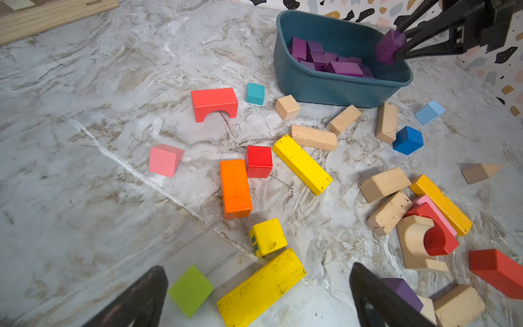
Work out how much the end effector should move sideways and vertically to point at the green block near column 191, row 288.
Left 6 centimetres and down 8 centimetres
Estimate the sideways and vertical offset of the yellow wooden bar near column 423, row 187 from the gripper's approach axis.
Right 25 centimetres and down 6 centimetres
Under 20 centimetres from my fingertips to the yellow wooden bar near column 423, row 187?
Nope
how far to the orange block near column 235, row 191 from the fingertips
~11 centimetres
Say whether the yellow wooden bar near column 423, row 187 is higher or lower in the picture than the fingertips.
Higher
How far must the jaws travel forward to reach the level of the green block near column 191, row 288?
~4 centimetres
